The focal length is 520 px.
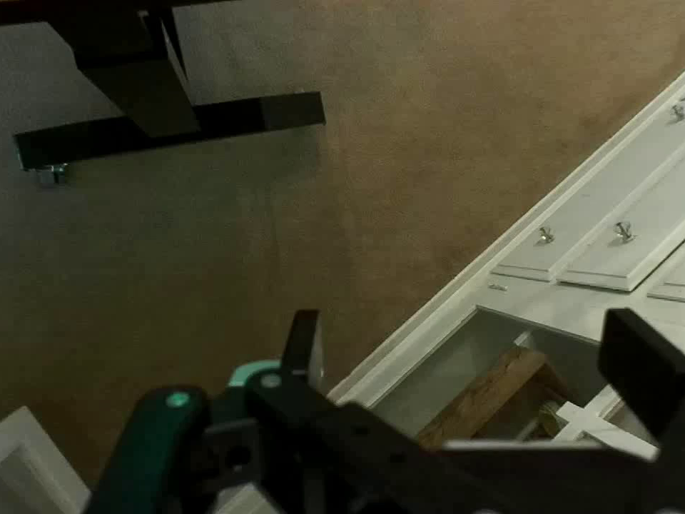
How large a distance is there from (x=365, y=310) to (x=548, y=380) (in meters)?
0.49

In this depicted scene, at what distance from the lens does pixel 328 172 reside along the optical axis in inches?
46.11

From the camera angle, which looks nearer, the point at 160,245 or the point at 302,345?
the point at 302,345

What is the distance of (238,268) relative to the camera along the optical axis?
114.9 centimetres

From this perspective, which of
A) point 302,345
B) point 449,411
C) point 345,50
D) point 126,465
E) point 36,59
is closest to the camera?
point 126,465

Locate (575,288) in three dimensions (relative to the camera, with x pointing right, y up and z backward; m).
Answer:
(0.409, -0.056, -0.902)

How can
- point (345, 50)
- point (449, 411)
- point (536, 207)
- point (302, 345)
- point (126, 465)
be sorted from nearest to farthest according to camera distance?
1. point (126, 465)
2. point (302, 345)
3. point (449, 411)
4. point (345, 50)
5. point (536, 207)

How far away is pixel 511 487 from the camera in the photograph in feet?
0.28

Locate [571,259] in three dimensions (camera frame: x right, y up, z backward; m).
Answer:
(0.431, -0.005, -0.965)

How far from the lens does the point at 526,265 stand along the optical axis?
1093 mm

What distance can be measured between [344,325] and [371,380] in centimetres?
14.2

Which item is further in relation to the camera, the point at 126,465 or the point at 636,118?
the point at 636,118

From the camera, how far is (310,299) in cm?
119.4

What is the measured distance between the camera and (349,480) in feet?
0.28

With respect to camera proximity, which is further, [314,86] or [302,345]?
[314,86]

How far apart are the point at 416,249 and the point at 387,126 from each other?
29.4 cm

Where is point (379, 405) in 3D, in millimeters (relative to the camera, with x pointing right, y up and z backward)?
(78, -312, -1094)

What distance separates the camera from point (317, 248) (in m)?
1.18

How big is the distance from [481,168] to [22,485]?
115.8 centimetres

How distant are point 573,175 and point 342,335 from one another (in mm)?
691

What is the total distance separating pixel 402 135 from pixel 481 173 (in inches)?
8.59

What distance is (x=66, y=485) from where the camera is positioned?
1057 millimetres

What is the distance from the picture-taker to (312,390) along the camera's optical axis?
4.48 inches
